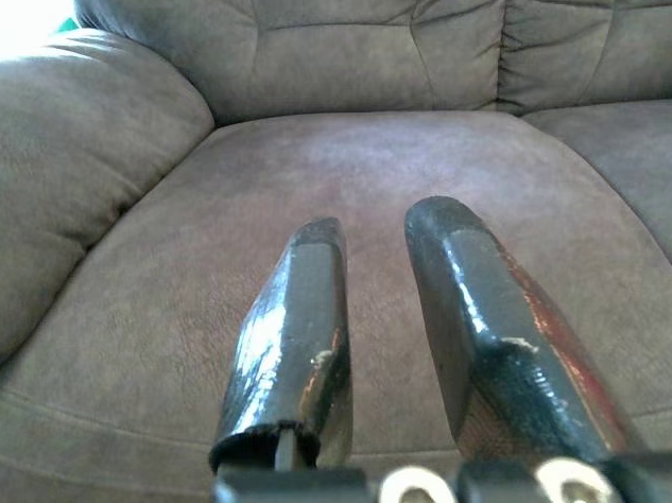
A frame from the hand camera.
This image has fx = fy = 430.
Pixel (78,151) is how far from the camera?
about 37.5 centimetres
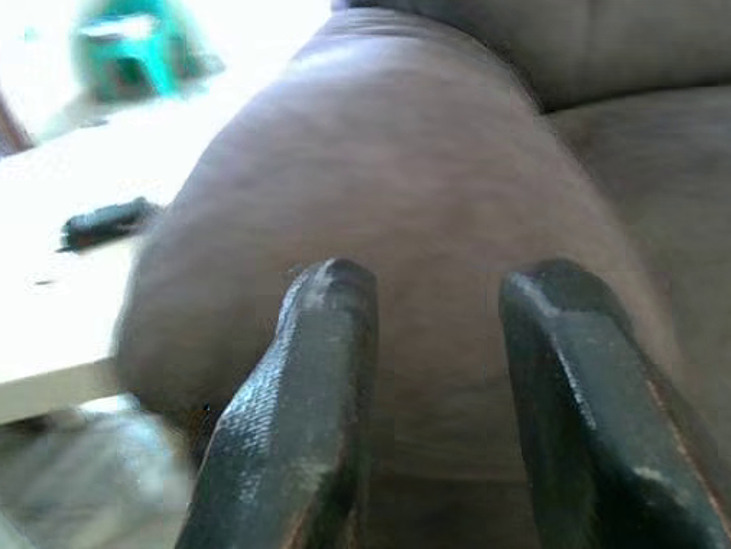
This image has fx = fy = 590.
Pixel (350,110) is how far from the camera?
about 31.6 centimetres
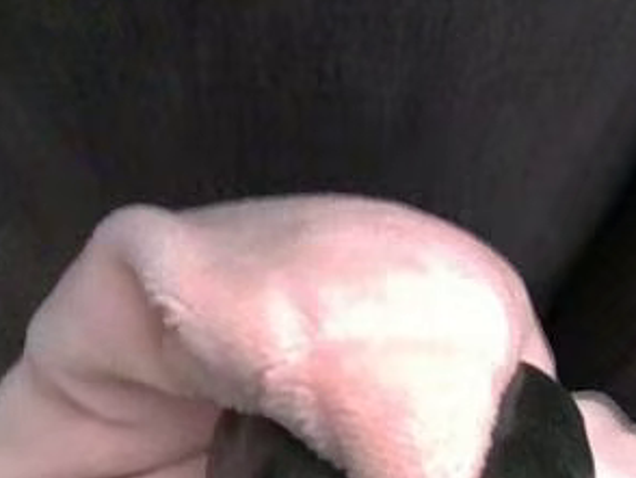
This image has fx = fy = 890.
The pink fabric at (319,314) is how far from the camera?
about 7.4 centimetres
